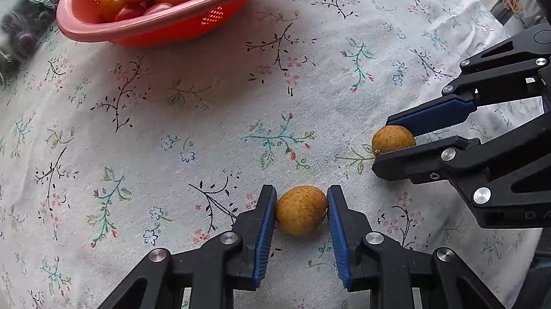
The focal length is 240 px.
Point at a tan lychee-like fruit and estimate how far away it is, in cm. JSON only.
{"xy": [302, 206], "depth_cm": 10.7}
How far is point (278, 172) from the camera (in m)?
0.134
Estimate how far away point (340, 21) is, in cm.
18.8
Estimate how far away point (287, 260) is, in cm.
11.7
